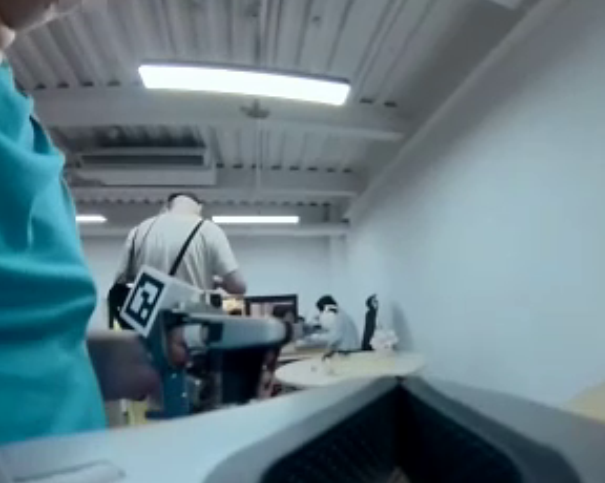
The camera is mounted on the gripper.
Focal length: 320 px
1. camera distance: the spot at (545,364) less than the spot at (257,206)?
yes
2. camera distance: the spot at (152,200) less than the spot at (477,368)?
no
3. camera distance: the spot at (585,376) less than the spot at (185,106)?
yes
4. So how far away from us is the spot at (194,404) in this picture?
1.0 ft
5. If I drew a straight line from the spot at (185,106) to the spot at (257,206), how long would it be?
7.8 ft
